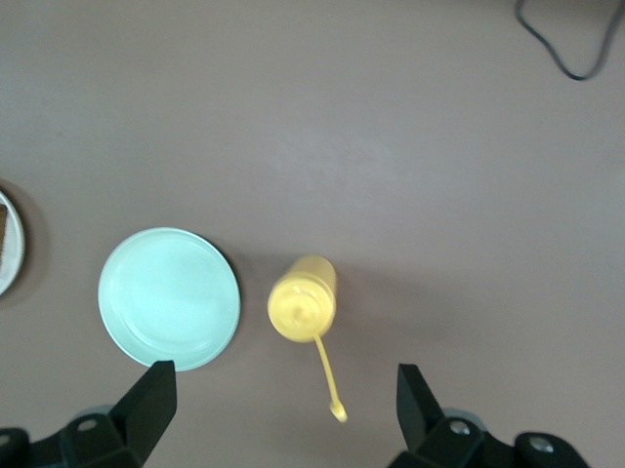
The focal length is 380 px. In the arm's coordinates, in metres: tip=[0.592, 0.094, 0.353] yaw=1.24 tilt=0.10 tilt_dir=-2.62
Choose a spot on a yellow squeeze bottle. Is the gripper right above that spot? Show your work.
Yellow squeeze bottle: at (303, 301)
Going straight down, the gripper lands at: (317, 289)
Gap right in the image ≈ -0.012 m
Gap up in the image ≈ -0.011 m
Image right, in the arm's axes = (cos(yaw), sin(yaw)) = (cos(1.24), sin(1.24)) = (0.325, 0.946)
Image up, in the arm's axes = (-sin(yaw), cos(yaw)) = (-0.946, 0.325)
Move = gap right × image right + gap up × image up = -0.012 × (0.325, 0.946) + (-0.011) × (-0.946, 0.325) = (0.007, -0.015) m
Goal = tip + move = (0.592, 0.094) + (0.007, -0.015) = (0.599, 0.079) m
Distance to move = √(0.007² + (-0.015)²) = 0.017 m
Lined up (within 0.02 m)? 0.017 < 0.02, so yes
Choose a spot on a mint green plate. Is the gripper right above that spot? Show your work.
Mint green plate: at (168, 292)
Going straight down, the gripper lands at: (317, 289)
Gap right in the image ≈ -0.219 m
Gap up in the image ≈ -0.035 m
Image right, in the arm's axes = (cos(yaw), sin(yaw)) = (cos(1.24), sin(1.24)) = (0.325, 0.946)
Image up, in the arm's axes = (-sin(yaw), cos(yaw)) = (-0.946, 0.325)
Move = gap right × image right + gap up × image up = -0.219 × (0.325, 0.946) + (-0.035) × (-0.946, 0.325) = (-0.038, -0.219) m
Goal = tip + move = (0.592, 0.094) + (-0.038, -0.219) = (0.554, -0.125) m
Distance to move = √((-0.038)² + (-0.219)²) = 0.222 m
Lined up (within 0.02 m)? 0.222 ≥ 0.02, so no
